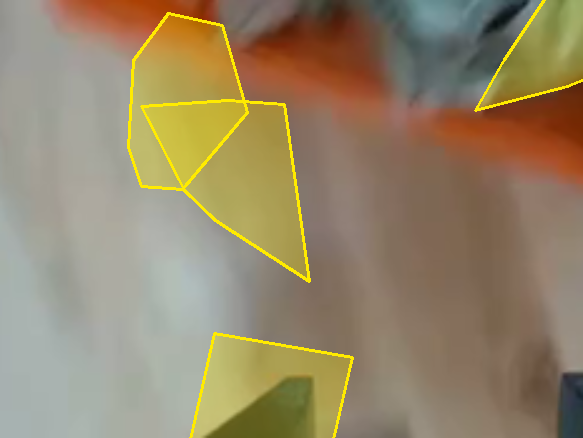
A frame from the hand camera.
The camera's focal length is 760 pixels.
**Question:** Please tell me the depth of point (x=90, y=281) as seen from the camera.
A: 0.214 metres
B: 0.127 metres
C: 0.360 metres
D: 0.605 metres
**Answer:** A

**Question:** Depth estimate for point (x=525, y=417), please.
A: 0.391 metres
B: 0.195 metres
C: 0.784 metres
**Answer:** B

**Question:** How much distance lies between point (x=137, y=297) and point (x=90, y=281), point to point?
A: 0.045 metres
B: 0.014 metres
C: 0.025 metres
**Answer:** B

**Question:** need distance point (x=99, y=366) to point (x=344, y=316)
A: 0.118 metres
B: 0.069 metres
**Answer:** B

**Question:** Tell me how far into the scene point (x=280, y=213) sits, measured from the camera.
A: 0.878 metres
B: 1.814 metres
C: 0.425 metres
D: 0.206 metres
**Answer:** D

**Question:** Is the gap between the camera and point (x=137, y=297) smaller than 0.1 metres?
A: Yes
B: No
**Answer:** B

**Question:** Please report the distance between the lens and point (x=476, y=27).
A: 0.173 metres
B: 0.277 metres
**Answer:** A

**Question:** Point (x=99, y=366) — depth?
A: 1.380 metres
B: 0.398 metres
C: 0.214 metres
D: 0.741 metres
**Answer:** C

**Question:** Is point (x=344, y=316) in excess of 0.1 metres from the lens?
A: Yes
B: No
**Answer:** A

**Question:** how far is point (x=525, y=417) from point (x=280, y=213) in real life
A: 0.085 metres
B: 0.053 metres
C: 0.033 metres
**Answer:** A

